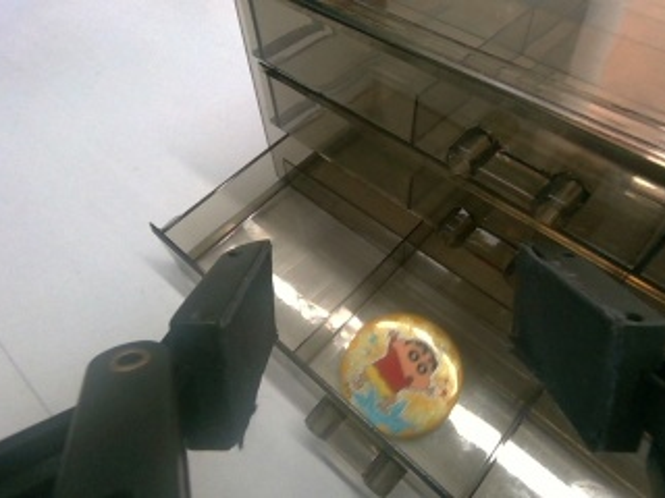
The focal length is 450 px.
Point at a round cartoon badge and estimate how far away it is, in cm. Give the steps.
Pixel: (400, 366)
Opposite edges: (360, 333), (447, 413)
Size in pixels = √((447 − 360)² + (413 − 333)²) = 118 px
Physical size ≈ 4.2 cm
Distance = focal length × physical size ÷ size in pixels = 450 × 4.2 ÷ 118 = 16.0 cm
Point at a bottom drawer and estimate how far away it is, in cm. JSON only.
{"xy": [360, 260], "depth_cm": 20.1}
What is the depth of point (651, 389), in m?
0.068
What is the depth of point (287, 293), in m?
0.192
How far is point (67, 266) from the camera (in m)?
0.206
